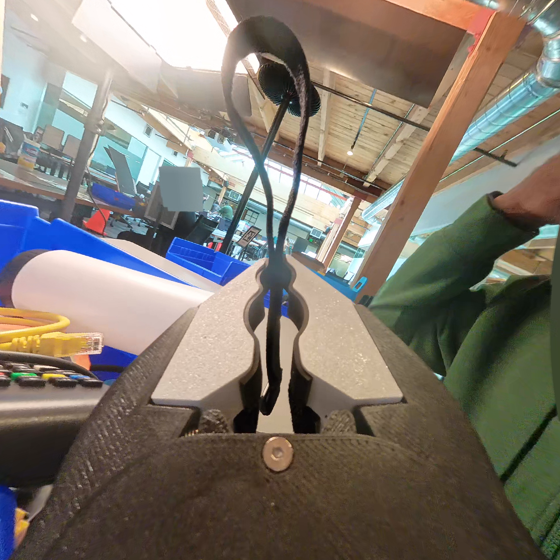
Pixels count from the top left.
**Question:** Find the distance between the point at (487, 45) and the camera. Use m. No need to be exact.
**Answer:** 1.6

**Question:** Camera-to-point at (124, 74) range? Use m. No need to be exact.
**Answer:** 4.5

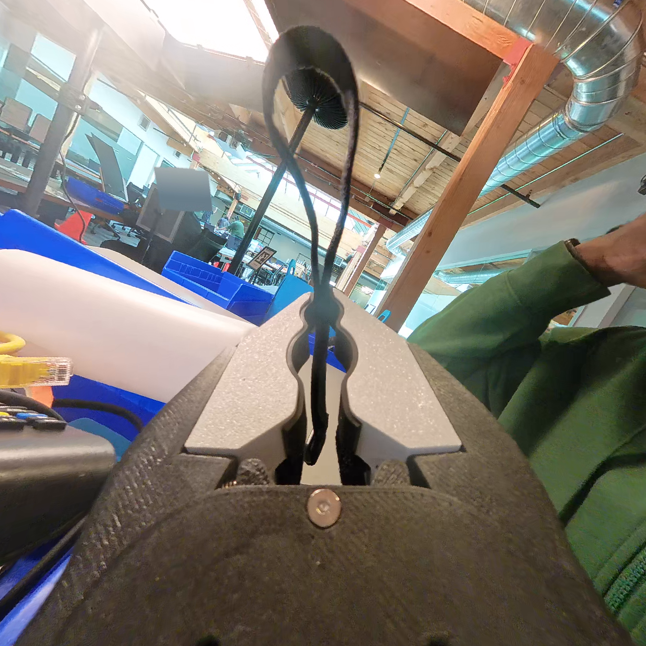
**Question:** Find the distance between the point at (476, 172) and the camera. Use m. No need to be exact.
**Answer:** 1.7

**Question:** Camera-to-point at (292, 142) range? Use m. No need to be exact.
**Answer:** 1.5

